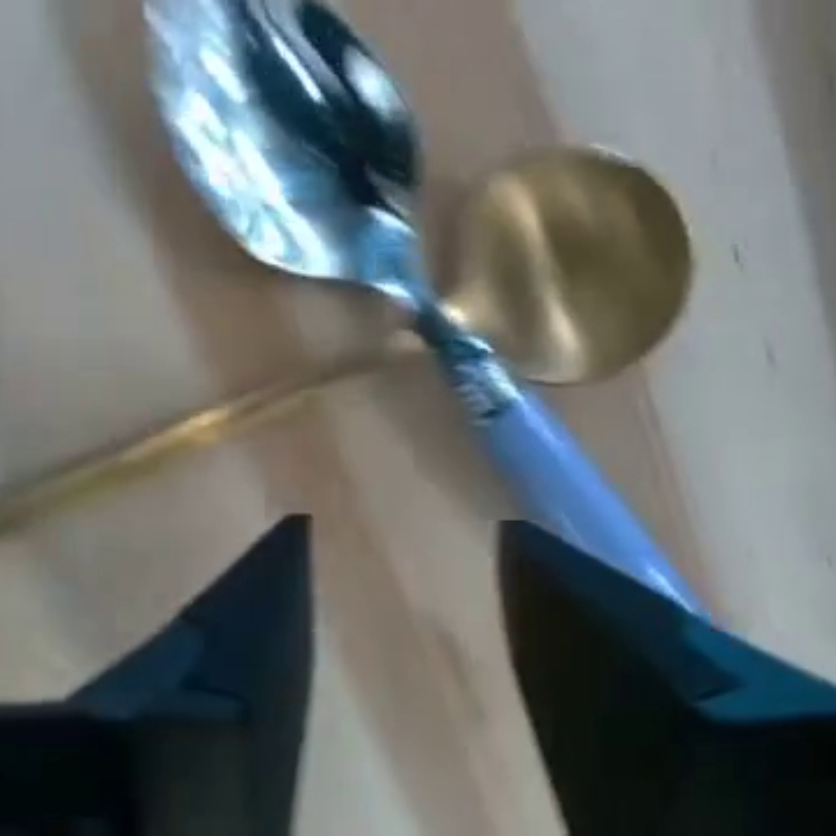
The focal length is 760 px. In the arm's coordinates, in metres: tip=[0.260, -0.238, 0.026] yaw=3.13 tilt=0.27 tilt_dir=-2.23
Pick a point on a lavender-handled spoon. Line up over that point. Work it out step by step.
Lavender-handled spoon: pixel (291, 117)
Going straight down, the gripper lands at: (379, 488)
Offset right in the picture ≈ -0.017 m
Offset up in the picture ≈ 0.066 m
Picture right, in the arm's axes = (cos(yaw), sin(yaw)) = (cos(3.13), sin(3.13)) = (-1.000, 0.012)
Picture up, in the arm's axes = (-sin(yaw), cos(yaw)) = (-0.012, -1.000)
Move = offset right × picture right + offset up × picture up = -0.017 × (-1.000, 0.012) + 0.066 × (-0.012, -1.000) = (0.016, -0.066) m
Target = tip + move = (0.260, -0.238) + (0.016, -0.066) = (0.276, -0.304) m
Length of the move = √(0.016² + (-0.066)²) = 0.068 m
Already lined up (within 0.02 m)? 0.068 ≥ 0.02, so no
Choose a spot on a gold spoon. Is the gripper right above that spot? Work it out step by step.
Gold spoon: pixel (572, 256)
Going straight down, the gripper lands at: (379, 488)
Offset right in the picture ≈ 0.033 m
Offset up in the picture ≈ 0.043 m
Picture right, in the arm's axes = (cos(yaw), sin(yaw)) = (cos(3.13), sin(3.13)) = (-1.000, 0.012)
Picture up, in the arm's axes = (-sin(yaw), cos(yaw)) = (-0.012, -1.000)
Move = offset right × picture right + offset up × picture up = 0.033 × (-1.000, 0.012) + 0.043 × (-0.012, -1.000) = (-0.034, -0.043) m
Target = tip + move = (0.260, -0.238) + (-0.034, -0.043) = (0.226, -0.281) m
Length of the move = √((-0.034)² + (-0.043)²) = 0.055 m
Lined up (within 0.02 m)? 0.055 ≥ 0.02, so no
